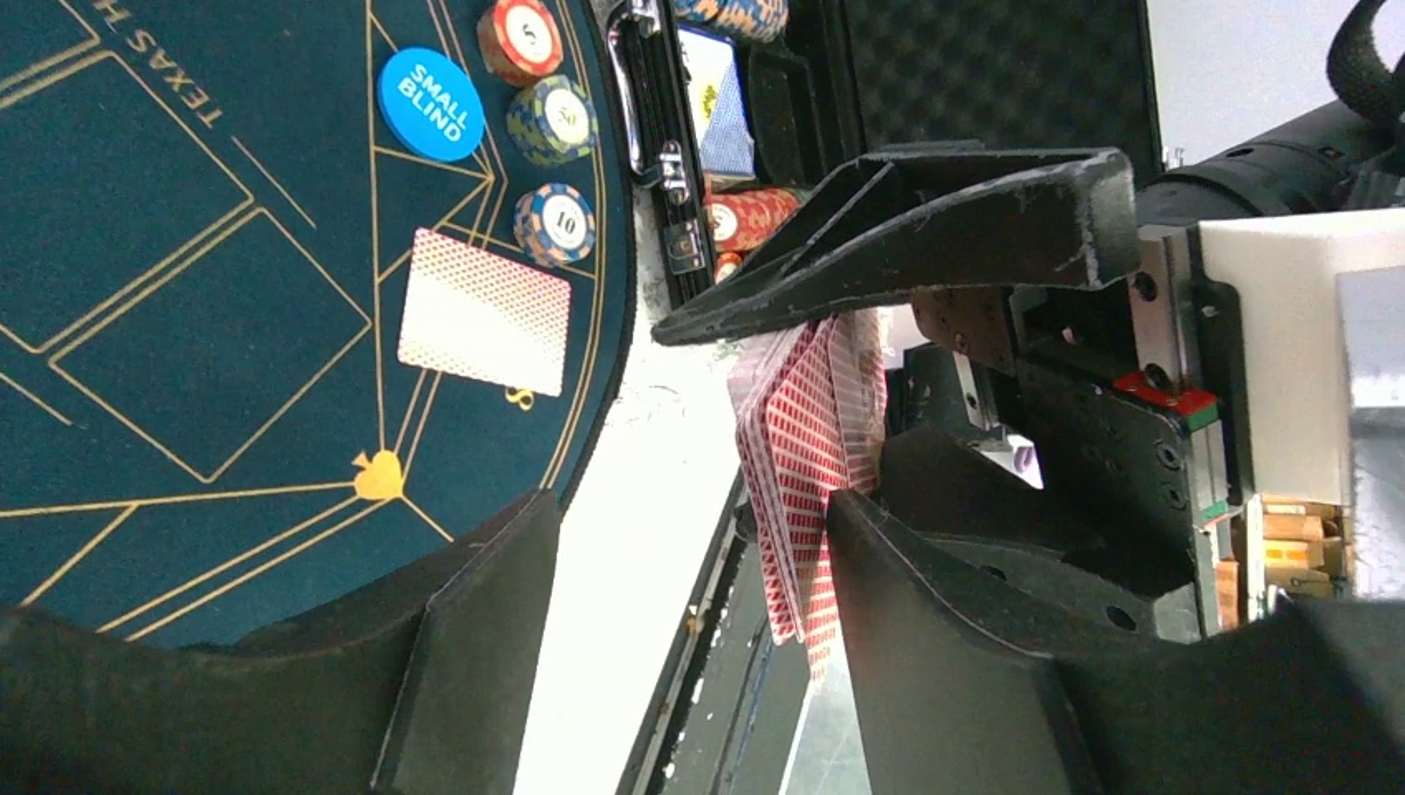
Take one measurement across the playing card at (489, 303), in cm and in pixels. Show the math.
Real size ≈ 6.3 cm
Opposite edges: (473, 379), (500, 257)
Size in pixels = √((500 − 473)² + (379 − 257)²) = 125 px
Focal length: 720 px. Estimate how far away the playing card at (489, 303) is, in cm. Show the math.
Distance from the camera = focal length × real size ÷ size in pixels = 720 × 6.3 ÷ 125 = 36.3 cm
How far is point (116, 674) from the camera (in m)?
0.040
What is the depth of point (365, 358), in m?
0.301
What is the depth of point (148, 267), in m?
0.245
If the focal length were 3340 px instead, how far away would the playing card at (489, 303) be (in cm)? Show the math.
Distance from the camera = focal length × real size ÷ size in pixels = 3340 × 6.3 ÷ 125 = 168.3 cm
